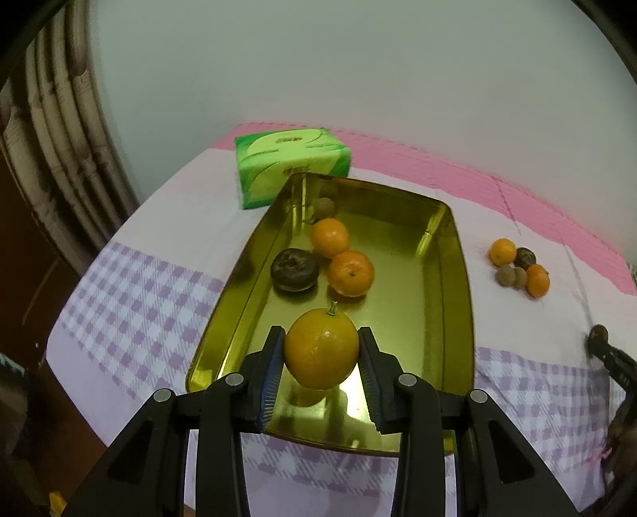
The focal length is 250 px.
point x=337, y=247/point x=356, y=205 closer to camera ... point x=337, y=247
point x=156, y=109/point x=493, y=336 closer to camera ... point x=493, y=336
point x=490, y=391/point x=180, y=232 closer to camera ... point x=490, y=391
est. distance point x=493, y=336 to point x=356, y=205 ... 20.6 centimetres
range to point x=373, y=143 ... 41.9 centimetres
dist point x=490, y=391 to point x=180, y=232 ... 36.7 centimetres
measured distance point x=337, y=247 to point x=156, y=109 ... 71.6 centimetres
